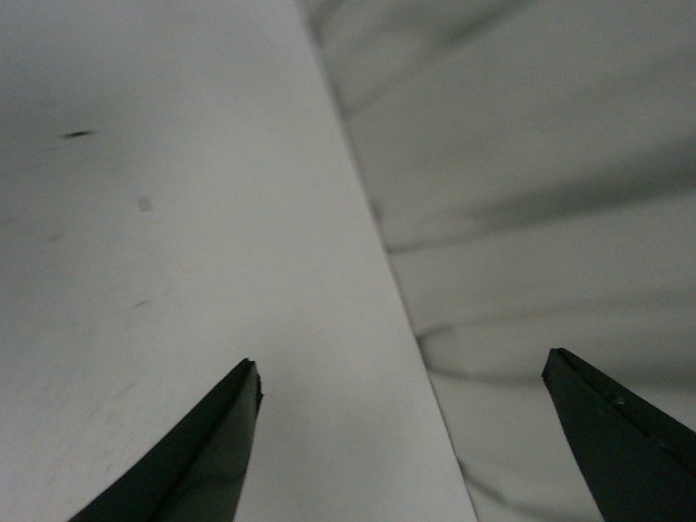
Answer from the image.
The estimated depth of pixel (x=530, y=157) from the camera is 322 mm.
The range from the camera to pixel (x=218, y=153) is 357 mm.
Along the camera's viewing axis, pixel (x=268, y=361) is 341 mm out.
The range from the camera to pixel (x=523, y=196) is 334 mm.
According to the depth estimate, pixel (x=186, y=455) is 70 mm from the camera.
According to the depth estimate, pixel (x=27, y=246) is 251 mm from the camera.
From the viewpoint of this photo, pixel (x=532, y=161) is 322 mm away.
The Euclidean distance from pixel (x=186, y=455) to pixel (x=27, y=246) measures 246 mm.
